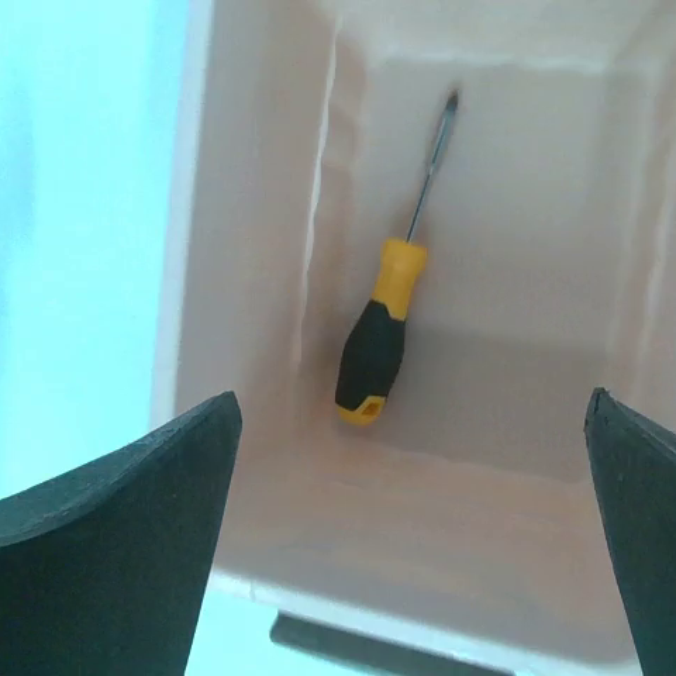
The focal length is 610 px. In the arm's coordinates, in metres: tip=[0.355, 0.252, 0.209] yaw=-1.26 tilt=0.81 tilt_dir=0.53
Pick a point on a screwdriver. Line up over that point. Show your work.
Screwdriver: pixel (371, 362)
Where the gripper would land: (491, 329)
Error right in the image ≈ -0.066 m
Error up in the image ≈ -0.018 m
Image right, in the arm's axes = (cos(yaw), sin(yaw)) = (cos(-1.26), sin(-1.26)) = (0.306, -0.952)
Image up, in the arm's axes = (-sin(yaw), cos(yaw)) = (0.952, 0.306)
Move = error right × image right + error up × image up = -0.066 × (0.306, -0.952) + (-0.018) × (0.952, 0.306) = (-0.037, 0.057) m
Goal = tip + move = (0.355, 0.252) + (-0.037, 0.057) = (0.318, 0.309) m
Length of the move = √((-0.037)² + 0.057²) = 0.068 m
Lined up before moving (within 0.02 m)? 0.068 ≥ 0.02, so no
